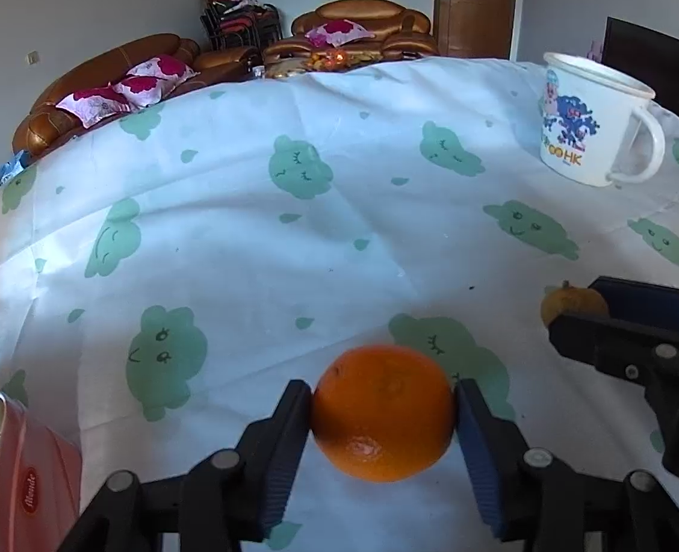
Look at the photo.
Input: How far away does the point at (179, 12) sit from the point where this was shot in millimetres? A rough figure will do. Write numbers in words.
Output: two thousand eight hundred two millimetres
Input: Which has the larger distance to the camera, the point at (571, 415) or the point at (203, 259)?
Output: the point at (203, 259)
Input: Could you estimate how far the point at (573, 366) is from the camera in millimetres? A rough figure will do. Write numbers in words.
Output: one hundred thirty-four millimetres
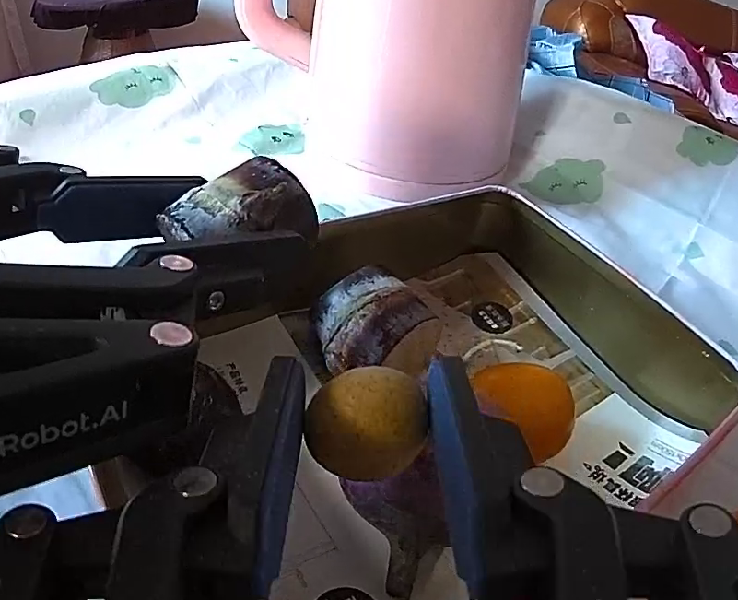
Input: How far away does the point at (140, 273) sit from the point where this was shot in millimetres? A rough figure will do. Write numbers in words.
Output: one hundred two millimetres
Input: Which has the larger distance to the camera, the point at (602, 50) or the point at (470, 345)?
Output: the point at (602, 50)
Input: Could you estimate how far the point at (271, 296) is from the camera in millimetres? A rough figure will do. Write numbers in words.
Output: one hundred thirty-nine millimetres
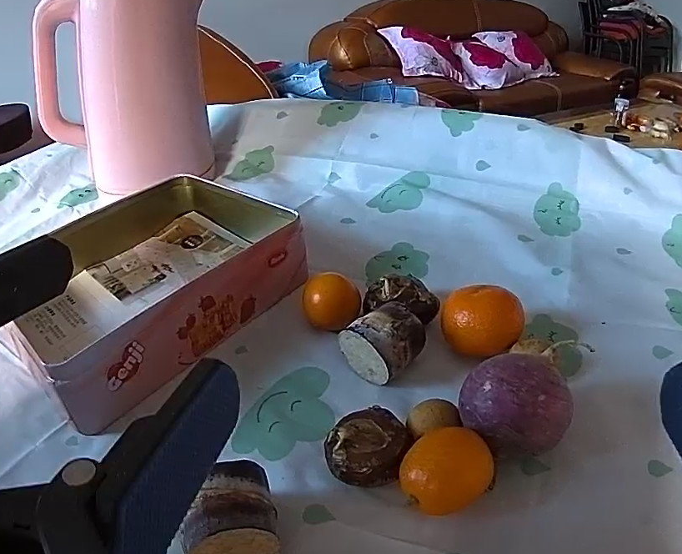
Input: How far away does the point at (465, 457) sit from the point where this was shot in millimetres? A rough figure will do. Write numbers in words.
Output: one hundred ninety-four millimetres
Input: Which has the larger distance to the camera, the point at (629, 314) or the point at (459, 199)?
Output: the point at (459, 199)
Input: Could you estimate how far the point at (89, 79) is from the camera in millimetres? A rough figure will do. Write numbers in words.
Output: four hundred thirty-seven millimetres
